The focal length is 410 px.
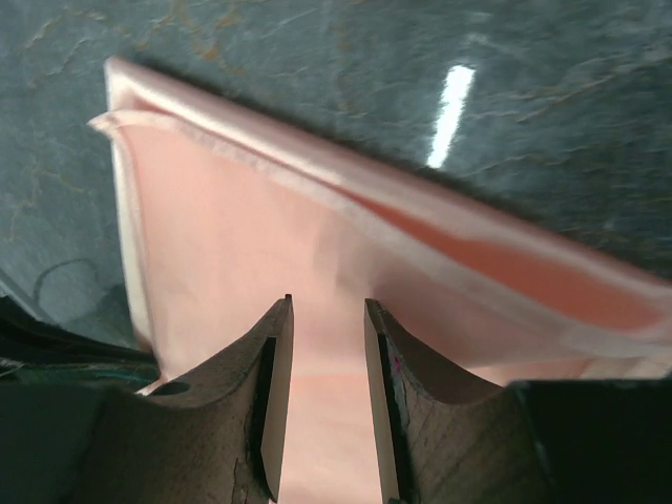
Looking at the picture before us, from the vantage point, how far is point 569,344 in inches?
4.88

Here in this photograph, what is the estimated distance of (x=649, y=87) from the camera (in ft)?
0.316

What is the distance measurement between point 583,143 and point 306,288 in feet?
0.387

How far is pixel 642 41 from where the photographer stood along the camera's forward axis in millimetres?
94

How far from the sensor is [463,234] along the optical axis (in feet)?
0.430

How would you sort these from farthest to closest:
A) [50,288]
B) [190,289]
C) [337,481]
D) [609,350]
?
[50,288] > [190,289] > [337,481] > [609,350]

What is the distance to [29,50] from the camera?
0.258 m

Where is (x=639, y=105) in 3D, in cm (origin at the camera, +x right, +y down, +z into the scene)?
(7.4, -3.6, 9.8)

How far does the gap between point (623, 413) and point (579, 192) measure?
0.311 feet

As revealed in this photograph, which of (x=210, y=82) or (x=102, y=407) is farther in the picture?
(x=210, y=82)

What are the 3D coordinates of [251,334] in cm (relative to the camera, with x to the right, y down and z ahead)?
(-2.2, 2.2, 11.0)

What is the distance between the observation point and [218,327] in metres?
0.235

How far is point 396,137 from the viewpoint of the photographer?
137mm

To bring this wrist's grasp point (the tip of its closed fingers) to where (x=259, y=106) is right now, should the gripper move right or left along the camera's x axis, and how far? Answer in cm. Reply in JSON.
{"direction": "left", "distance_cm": 2.8}

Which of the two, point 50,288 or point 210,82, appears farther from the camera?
point 50,288

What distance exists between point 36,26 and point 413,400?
307 mm

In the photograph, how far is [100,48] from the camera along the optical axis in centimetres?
21.5

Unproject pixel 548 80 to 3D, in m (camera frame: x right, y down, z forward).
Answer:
(0.057, -0.046, 0.107)

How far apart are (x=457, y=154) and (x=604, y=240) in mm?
48

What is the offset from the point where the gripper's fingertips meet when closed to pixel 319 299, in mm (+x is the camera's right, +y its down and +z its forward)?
(-4, 0, 32)

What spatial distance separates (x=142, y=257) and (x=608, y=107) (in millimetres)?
237

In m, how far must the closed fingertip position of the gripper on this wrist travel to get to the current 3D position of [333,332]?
0.037

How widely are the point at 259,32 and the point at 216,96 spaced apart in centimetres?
3.6

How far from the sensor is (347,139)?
14.8 cm

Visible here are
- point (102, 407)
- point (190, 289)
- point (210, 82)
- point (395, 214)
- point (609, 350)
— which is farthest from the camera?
point (190, 289)

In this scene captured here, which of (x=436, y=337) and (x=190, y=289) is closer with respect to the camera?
(x=436, y=337)

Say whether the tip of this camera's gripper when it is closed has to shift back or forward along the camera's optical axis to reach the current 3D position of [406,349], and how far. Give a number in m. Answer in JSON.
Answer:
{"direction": "back", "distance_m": 0.051}
